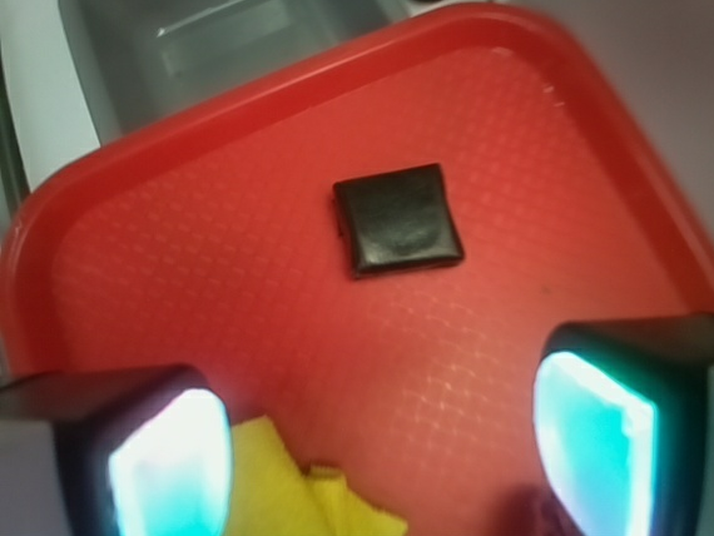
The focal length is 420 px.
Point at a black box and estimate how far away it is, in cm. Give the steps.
Position in the image: (397, 218)
Opposite edges: (342, 234), (450, 213)
Size in the image = √((450 − 342)² + (234 − 213)²) = 110 px
True size ≈ 4.4 cm
Distance from the camera = focal length × true size / size in the image = 420 × 4.4 / 110 = 16.8 cm
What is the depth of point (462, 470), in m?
0.16
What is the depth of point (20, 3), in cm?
22.4
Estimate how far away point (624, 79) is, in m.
0.20
